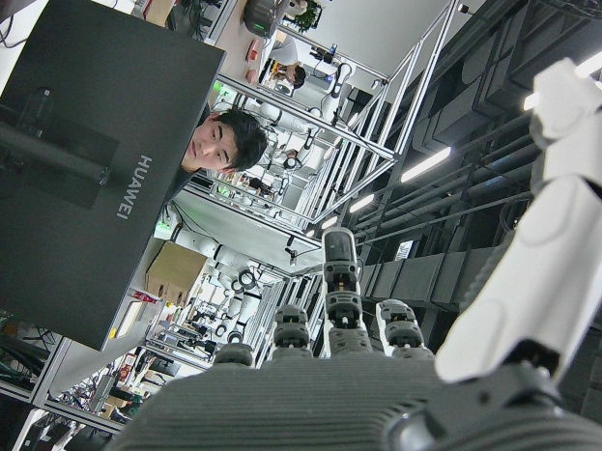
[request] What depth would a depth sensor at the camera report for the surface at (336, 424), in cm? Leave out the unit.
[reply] 9.9
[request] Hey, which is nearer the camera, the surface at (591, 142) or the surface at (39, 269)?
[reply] surface at (591, 142)
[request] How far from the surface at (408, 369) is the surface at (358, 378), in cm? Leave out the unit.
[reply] 1.3
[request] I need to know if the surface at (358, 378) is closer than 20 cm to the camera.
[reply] Yes.
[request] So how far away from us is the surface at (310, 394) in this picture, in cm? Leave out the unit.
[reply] 10.7
